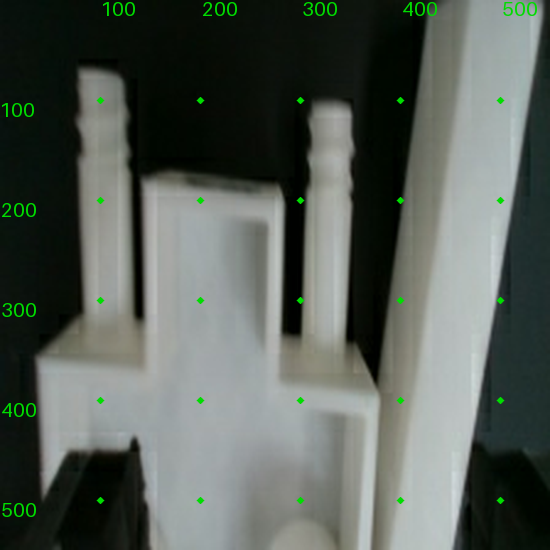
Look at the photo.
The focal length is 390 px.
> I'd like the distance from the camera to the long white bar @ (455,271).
Roughly 112 mm
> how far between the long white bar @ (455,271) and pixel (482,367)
Roughly 19 mm
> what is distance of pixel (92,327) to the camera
Roughly 127 mm
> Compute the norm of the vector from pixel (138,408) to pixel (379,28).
Roughly 114 mm
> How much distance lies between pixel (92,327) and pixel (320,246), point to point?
Roughly 76 mm
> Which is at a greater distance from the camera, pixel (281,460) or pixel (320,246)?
Pixel (281,460)
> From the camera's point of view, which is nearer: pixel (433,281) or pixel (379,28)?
Pixel (433,281)
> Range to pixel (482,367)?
Roughly 116 mm
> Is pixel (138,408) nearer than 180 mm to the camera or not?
Yes
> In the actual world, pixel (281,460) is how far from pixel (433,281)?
Roughly 66 mm
